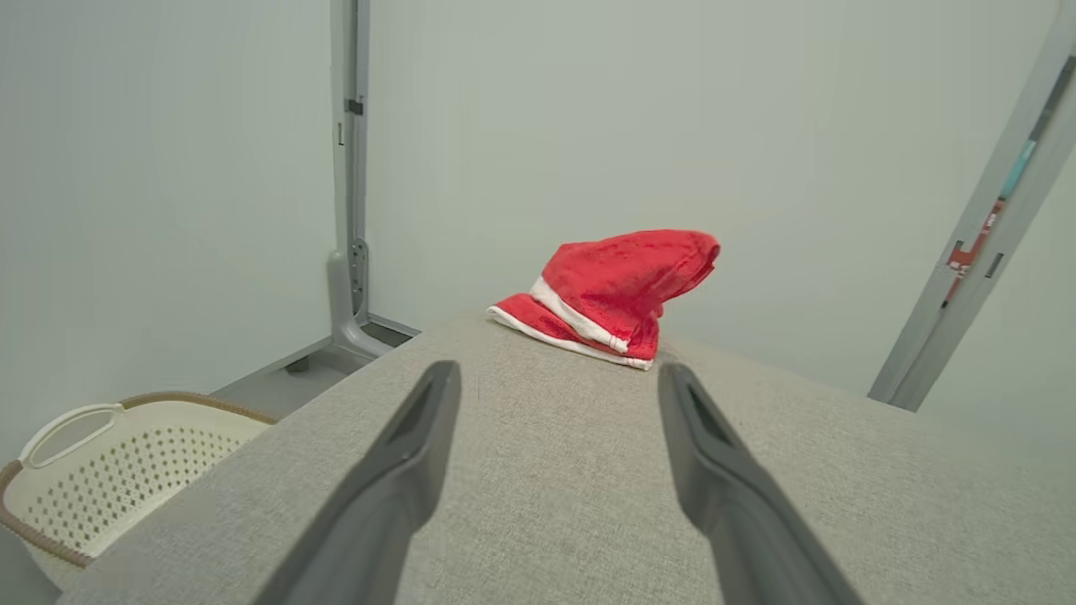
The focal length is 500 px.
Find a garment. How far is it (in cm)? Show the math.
Location: (610, 291)
Endpoints: (579, 354), (618, 236)
Span in pixels = √((618 - 579)² + (354 - 236)²) = 124 px
Physical span ≈ 11.3 cm
Depth = focal length · physical span / span in pixels = 500 · 11.3 / 124 = 45.6 cm
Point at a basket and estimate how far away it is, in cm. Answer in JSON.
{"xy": [108, 465], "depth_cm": 60.1}
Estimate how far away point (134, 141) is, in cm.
55.7
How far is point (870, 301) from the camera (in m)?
0.717
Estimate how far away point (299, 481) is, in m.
0.287
